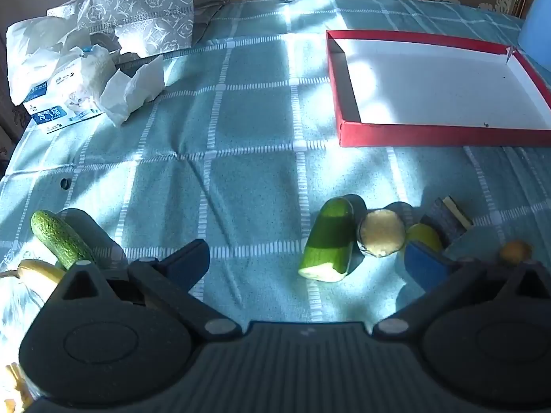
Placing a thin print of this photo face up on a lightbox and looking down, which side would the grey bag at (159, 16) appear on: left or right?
Left
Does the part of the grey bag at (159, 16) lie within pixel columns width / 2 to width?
No
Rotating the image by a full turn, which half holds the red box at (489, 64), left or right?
Right
